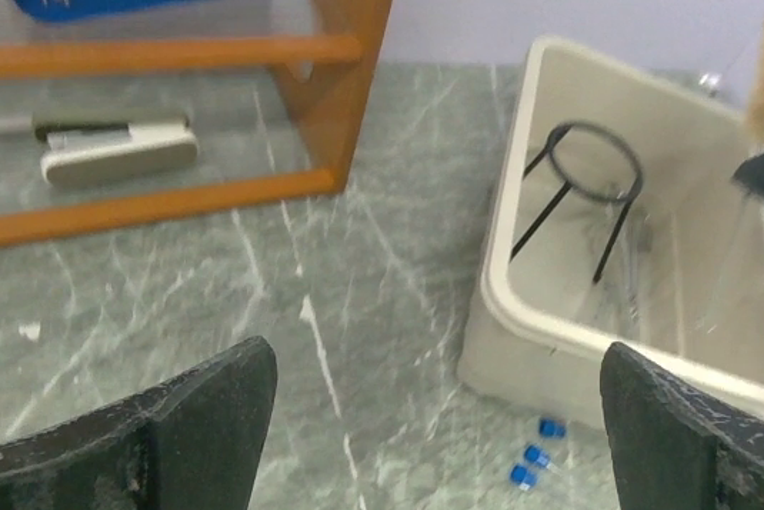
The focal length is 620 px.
- Looking at the image, how far left or right of the fingertips is the beige bin at x=549, y=319?
[A] right: 5.5 centimetres [B] left: 5.5 centimetres
- A
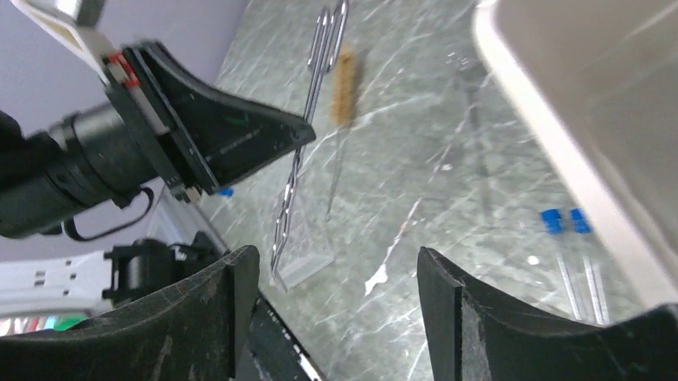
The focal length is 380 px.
- Looking at the image, how far left or right of the fingertips is the beige bin at x=600, y=64?
[A] left: 17.8 centimetres [B] right: 17.8 centimetres
- B
